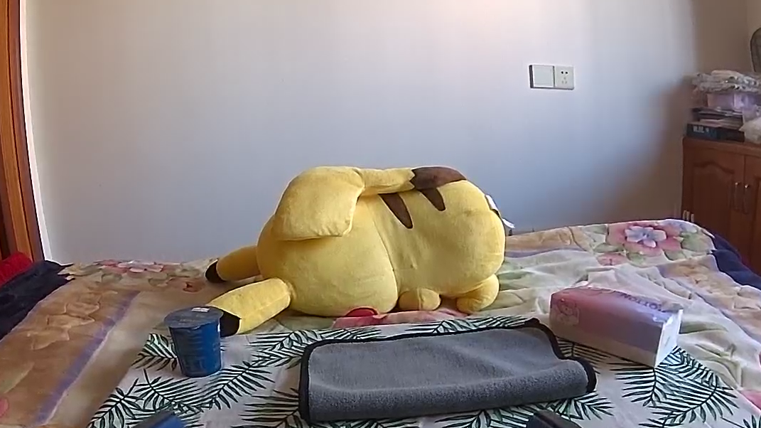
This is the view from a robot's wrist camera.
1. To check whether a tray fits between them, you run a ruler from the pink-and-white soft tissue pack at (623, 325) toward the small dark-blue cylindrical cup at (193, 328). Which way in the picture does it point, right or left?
Left.
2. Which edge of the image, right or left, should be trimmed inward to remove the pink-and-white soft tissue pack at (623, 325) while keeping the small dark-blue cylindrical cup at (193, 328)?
Right.
